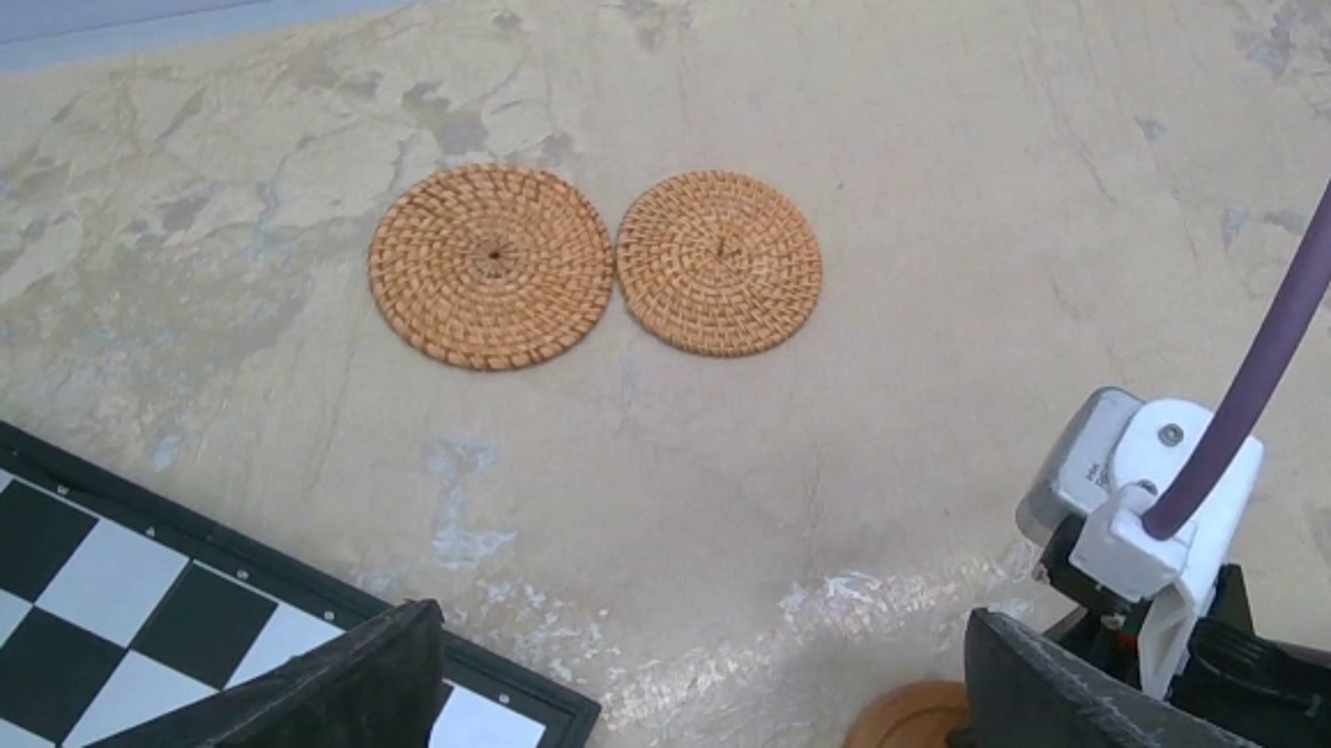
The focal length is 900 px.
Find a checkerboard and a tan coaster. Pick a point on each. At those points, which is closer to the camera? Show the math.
Checkerboard: pixel (141, 611), depth ≈ 31.4 cm
Tan coaster: pixel (493, 256), depth ≈ 40.3 cm
Comparison: 31.4 < 40.3
Closer to the camera: checkerboard
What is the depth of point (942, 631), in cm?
38.1
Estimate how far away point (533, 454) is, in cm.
37.9
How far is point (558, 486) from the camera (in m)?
0.376
